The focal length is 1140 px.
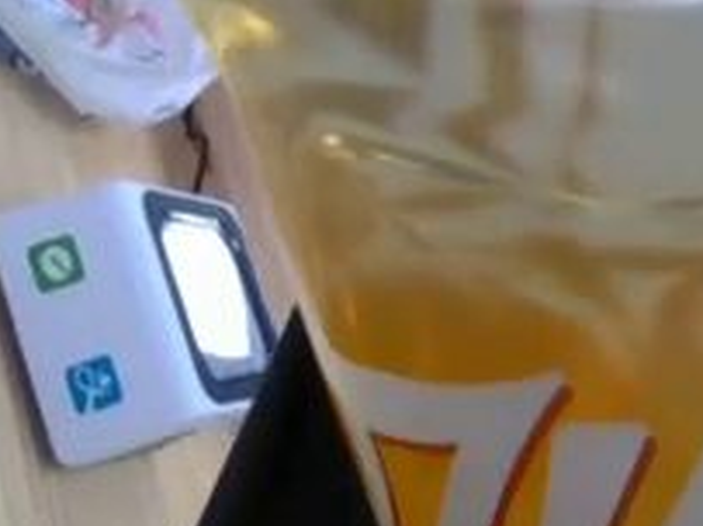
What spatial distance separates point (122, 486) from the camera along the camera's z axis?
45.7 centimetres

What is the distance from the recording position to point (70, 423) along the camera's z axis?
0.40 metres

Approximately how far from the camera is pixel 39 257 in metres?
0.41

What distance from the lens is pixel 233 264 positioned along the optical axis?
0.48 metres

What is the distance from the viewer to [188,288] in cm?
43.3

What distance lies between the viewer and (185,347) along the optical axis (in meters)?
0.41

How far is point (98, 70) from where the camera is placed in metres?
0.52

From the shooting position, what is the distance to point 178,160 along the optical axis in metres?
0.71
